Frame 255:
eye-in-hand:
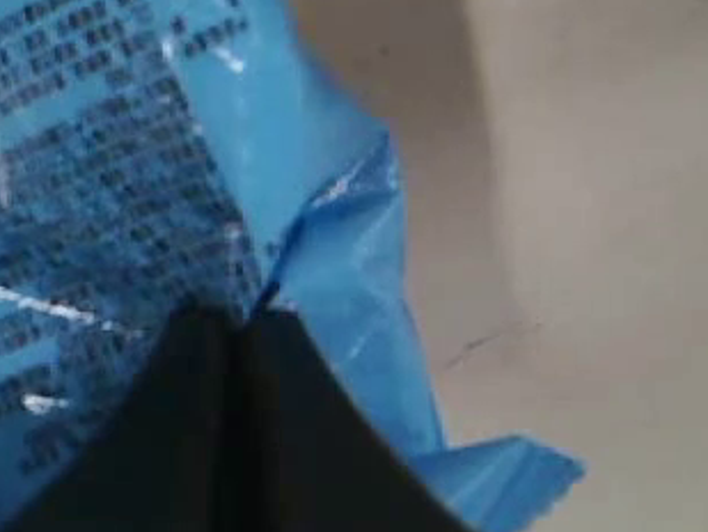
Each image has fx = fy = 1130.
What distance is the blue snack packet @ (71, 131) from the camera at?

11.2 centimetres

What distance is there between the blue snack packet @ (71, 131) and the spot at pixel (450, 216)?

8.1 centimetres

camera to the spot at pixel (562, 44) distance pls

17.5 centimetres

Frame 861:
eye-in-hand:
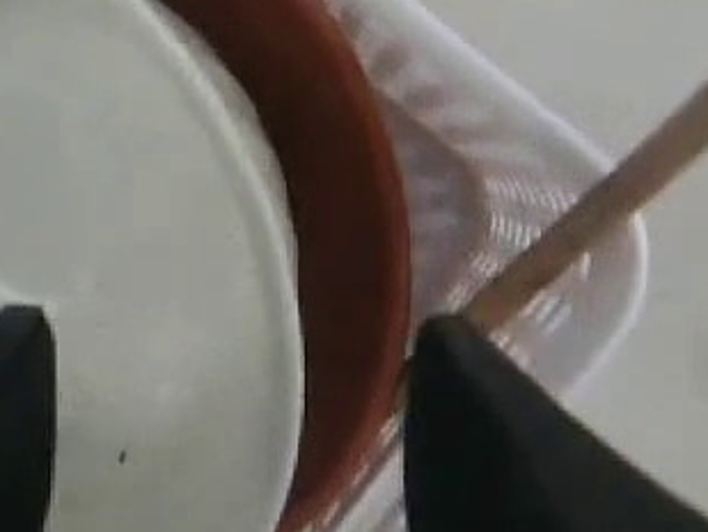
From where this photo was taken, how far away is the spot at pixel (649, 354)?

25.8 centimetres

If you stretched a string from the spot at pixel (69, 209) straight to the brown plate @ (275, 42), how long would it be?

5.6 centimetres

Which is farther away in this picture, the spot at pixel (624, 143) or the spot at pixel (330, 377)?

the spot at pixel (624, 143)

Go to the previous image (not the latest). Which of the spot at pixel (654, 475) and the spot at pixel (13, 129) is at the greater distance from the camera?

the spot at pixel (654, 475)

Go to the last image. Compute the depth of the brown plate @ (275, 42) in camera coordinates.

18.7 centimetres

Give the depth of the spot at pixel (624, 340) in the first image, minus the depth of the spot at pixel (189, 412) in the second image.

-2.7 centimetres

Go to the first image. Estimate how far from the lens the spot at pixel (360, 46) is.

17.9 centimetres

